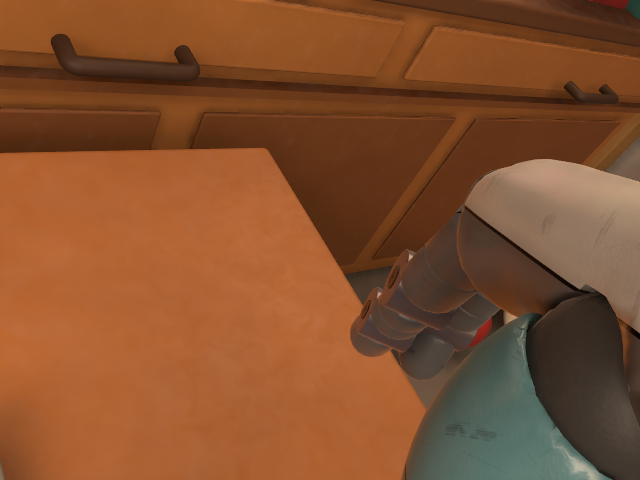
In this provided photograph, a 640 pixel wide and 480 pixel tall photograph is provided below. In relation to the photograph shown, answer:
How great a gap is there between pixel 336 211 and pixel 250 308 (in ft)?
3.005

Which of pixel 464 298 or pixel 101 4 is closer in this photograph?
pixel 464 298

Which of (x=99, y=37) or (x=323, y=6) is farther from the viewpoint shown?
(x=323, y=6)

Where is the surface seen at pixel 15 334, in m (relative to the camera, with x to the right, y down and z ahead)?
(-0.274, 0.085, 0.550)

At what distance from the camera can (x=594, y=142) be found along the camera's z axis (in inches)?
80.06

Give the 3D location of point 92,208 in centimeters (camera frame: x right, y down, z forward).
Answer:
(-25.4, -3.5, 68.3)

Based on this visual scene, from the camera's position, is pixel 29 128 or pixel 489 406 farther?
pixel 29 128

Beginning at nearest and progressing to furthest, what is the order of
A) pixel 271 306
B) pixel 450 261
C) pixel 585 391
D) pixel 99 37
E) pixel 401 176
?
pixel 585 391 < pixel 450 261 < pixel 271 306 < pixel 99 37 < pixel 401 176

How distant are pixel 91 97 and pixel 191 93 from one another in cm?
15.7

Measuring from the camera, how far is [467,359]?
106 millimetres

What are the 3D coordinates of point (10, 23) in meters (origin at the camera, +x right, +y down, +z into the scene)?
(-0.402, -0.281, 0.794)

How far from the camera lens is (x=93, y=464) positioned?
50.5 cm

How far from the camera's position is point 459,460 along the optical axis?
0.097m

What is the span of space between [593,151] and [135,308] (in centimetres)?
188.8

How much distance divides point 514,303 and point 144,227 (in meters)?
0.617

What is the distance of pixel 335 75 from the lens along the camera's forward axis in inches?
46.84

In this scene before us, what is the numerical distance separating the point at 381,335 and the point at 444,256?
0.216 ft

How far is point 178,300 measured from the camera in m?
0.649

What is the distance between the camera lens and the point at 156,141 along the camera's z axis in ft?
3.611

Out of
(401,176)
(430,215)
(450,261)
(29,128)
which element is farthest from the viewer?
(430,215)

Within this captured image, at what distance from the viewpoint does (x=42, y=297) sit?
1.921 feet

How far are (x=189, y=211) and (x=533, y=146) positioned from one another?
1375 millimetres

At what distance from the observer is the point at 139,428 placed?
54.1 centimetres
